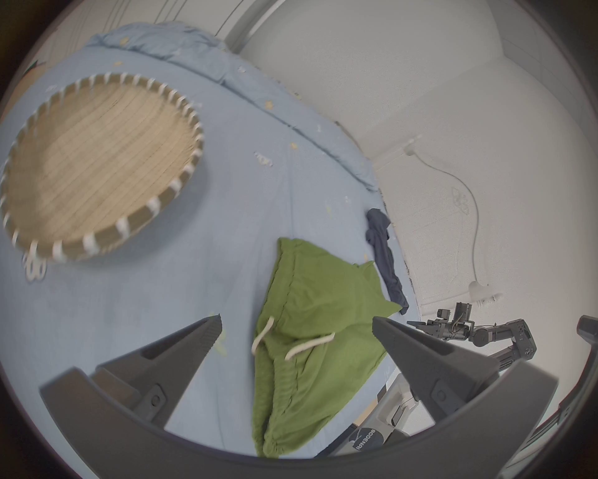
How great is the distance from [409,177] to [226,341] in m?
1.543

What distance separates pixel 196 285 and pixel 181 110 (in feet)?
0.790

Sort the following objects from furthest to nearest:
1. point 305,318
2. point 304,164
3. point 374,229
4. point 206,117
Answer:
point 374,229 > point 304,164 > point 206,117 > point 305,318

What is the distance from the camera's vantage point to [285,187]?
0.368 m

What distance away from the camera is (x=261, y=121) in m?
0.415

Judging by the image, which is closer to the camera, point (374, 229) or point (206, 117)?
point (206, 117)

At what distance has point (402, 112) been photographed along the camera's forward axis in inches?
49.53

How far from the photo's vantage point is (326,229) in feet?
1.390

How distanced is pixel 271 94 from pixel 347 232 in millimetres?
570

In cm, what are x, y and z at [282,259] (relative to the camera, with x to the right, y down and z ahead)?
(-2.6, 3.2, 25.9)

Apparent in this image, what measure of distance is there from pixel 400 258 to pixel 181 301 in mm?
1151

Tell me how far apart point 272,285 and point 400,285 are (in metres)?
0.609

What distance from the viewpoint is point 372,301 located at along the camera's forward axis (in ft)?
1.432

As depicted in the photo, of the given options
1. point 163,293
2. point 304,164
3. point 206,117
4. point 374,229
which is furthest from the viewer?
point 374,229

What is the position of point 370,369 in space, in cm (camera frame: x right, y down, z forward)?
(17.9, 32.4, 31.5)

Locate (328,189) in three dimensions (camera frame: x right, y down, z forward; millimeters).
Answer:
(104, -173, 538)

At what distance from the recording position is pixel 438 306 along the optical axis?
829mm

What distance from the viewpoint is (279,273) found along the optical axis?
24.3cm

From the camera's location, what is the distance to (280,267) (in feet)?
0.820

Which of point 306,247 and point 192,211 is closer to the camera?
point 192,211

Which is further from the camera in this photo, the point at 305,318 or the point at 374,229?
the point at 374,229

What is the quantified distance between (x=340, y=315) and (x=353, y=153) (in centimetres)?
86.8

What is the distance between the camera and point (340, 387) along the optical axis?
0.769 feet
